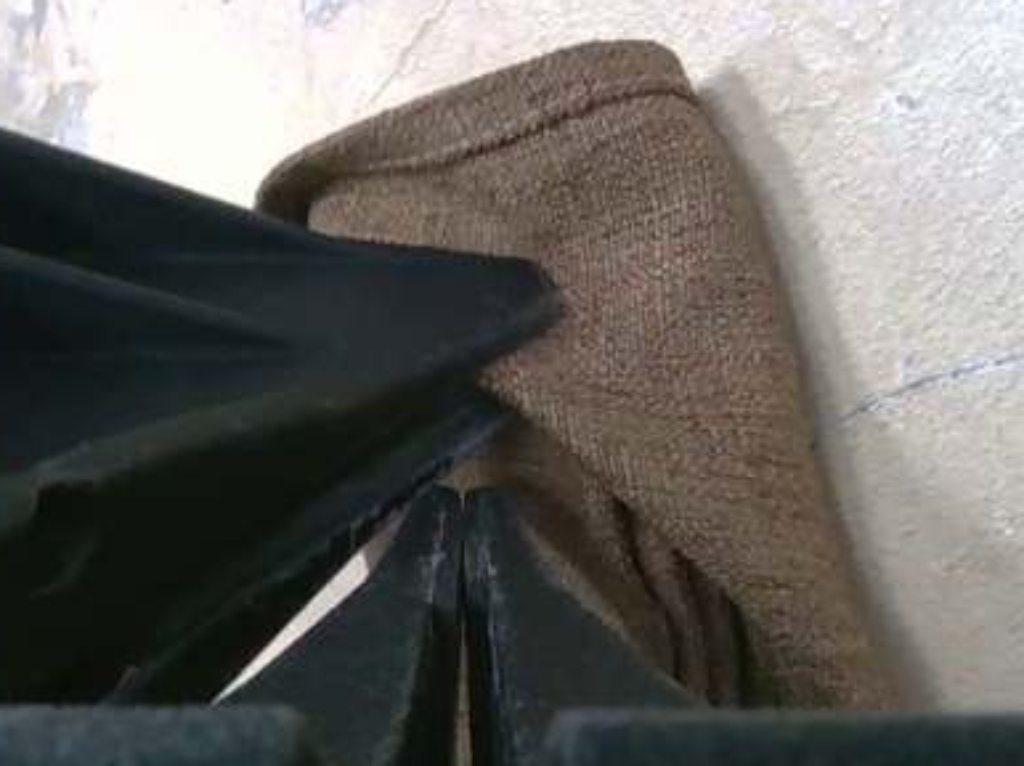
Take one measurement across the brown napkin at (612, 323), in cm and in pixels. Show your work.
Actual size ~ 9.5 cm
Opposite edges: (438, 93), (891, 691)
Apparent size = sqrt((891 - 438)**2 + (691 - 93)**2) = 750 px
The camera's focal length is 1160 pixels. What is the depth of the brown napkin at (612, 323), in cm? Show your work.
Depth = focal length * actual size / apparent size = 1160 * 9.5 / 750 = 14.7 cm
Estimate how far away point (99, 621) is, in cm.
9.7
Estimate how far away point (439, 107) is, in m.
0.156
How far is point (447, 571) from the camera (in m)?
0.112
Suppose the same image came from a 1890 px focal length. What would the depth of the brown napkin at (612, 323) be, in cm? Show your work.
Depth = focal length * actual size / apparent size = 1890 * 9.5 / 750 = 23.9 cm
